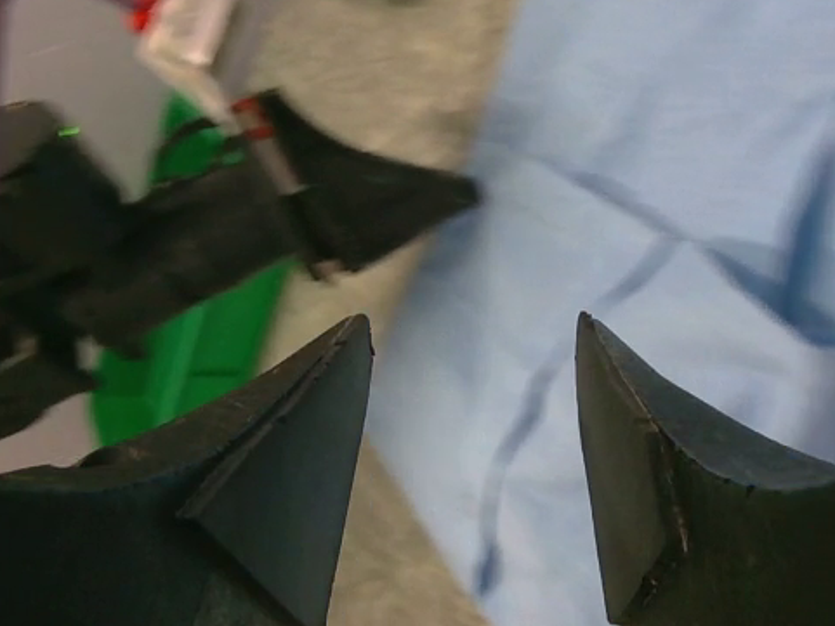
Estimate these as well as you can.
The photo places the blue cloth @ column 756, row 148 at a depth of 26.9 cm.
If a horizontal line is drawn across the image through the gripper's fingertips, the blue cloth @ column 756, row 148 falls above it.
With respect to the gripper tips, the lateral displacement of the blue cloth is 10.8 cm to the right.
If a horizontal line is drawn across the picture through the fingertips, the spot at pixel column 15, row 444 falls below it.
